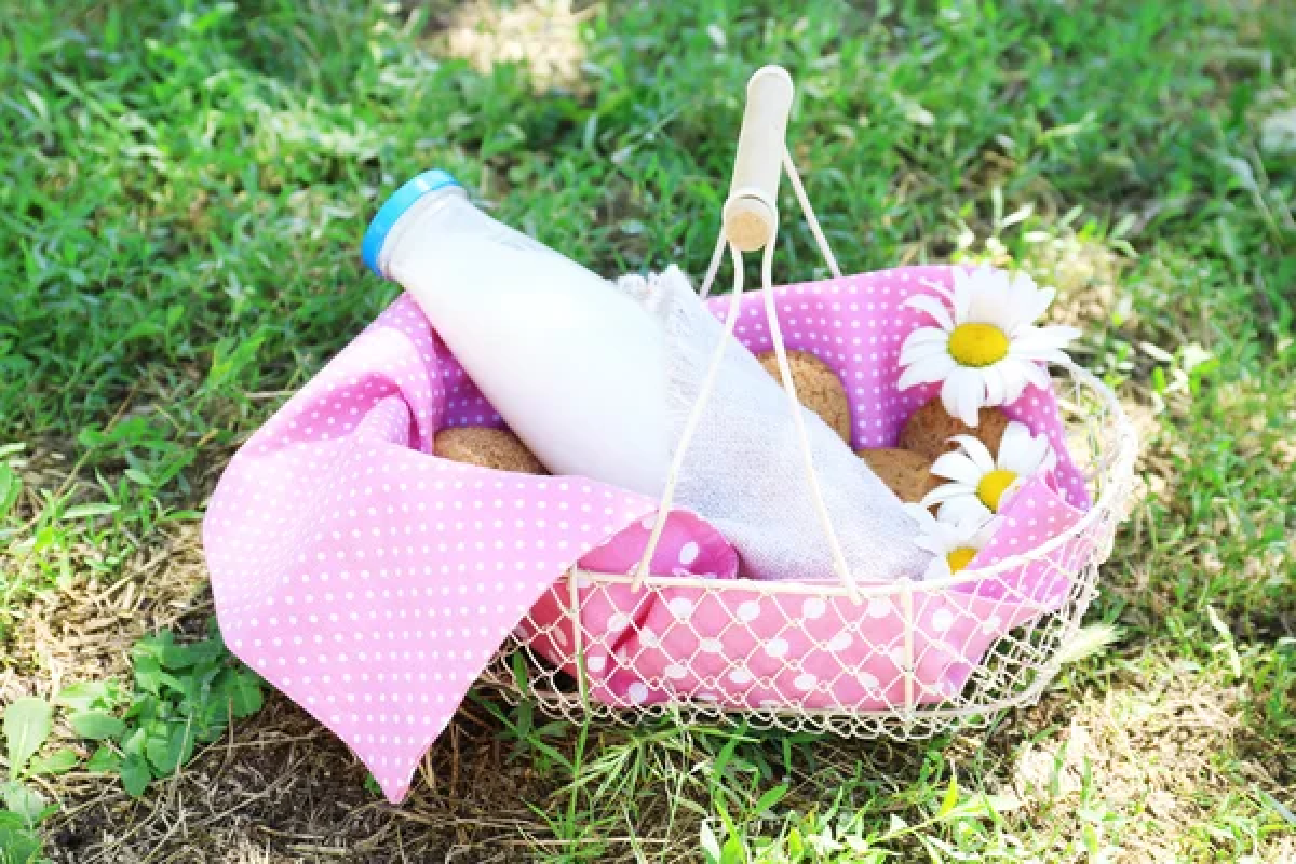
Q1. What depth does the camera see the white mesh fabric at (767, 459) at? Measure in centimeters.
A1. Approximately 96.2cm

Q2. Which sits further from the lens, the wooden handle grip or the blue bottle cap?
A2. The blue bottle cap

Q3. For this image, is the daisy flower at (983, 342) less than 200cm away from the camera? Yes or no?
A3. Yes

